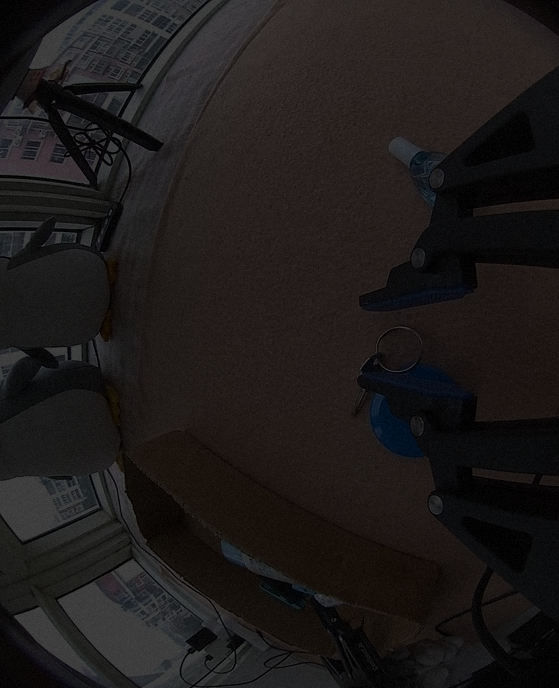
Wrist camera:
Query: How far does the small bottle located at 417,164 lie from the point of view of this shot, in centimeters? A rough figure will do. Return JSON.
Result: {"result_cm": 10}
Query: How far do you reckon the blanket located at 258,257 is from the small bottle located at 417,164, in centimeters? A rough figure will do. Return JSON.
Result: {"result_cm": 11}
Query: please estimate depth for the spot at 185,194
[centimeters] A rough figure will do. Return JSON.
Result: {"result_cm": 19}
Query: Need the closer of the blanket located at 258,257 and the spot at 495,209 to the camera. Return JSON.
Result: {"result": "spot at 495,209"}
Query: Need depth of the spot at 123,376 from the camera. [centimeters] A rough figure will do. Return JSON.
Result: {"result_cm": 27}
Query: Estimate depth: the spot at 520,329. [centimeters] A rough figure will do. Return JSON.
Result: {"result_cm": 10}
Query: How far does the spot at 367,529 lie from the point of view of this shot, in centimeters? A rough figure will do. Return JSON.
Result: {"result_cm": 15}
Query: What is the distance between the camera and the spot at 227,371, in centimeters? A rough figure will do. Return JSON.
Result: {"result_cm": 19}
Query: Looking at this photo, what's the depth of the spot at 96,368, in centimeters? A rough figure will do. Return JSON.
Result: {"result_cm": 28}
